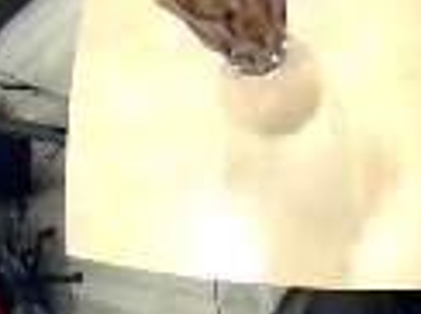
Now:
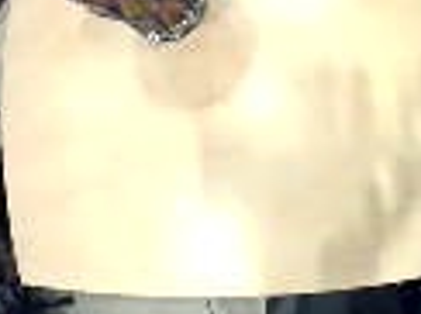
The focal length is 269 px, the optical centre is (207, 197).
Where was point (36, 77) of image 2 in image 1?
[112, 73]
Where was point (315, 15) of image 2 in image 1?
[371, 79]
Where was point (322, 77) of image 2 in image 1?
[367, 130]
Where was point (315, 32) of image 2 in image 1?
[368, 93]
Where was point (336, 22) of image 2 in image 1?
[385, 87]
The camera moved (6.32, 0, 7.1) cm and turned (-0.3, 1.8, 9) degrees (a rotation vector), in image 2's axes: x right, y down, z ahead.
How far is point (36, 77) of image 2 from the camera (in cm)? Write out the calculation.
Same point in image 1: (112, 73)
Lens distortion: too large to triangulate
Depth ~ 38.3 cm
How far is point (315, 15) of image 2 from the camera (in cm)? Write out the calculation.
Same point in image 1: (371, 79)
Lens distortion: too large to triangulate
Depth ~ 22.1 cm
